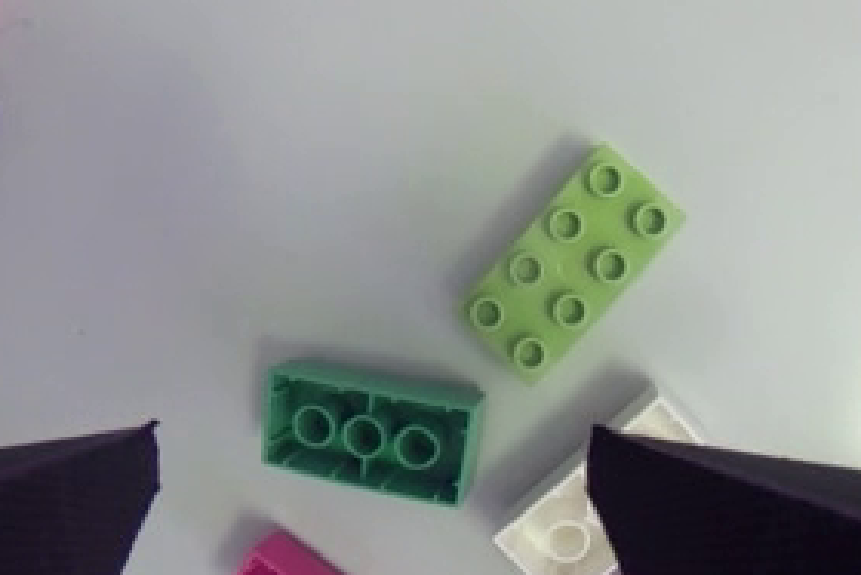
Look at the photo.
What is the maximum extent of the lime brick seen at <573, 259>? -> 6.1 centimeters
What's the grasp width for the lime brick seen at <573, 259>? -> 3.0 centimeters
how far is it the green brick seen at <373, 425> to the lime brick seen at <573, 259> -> 7.8 centimeters
